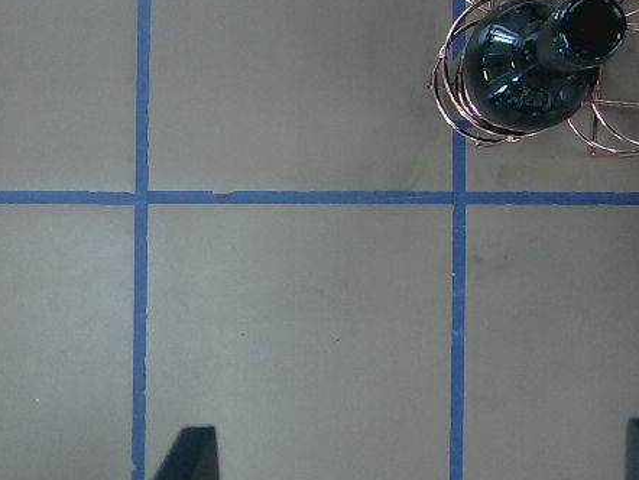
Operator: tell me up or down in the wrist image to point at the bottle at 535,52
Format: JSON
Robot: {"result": "up"}
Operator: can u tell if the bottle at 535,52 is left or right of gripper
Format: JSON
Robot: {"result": "right"}
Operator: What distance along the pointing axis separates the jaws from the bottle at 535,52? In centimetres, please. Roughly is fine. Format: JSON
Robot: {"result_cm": 17}
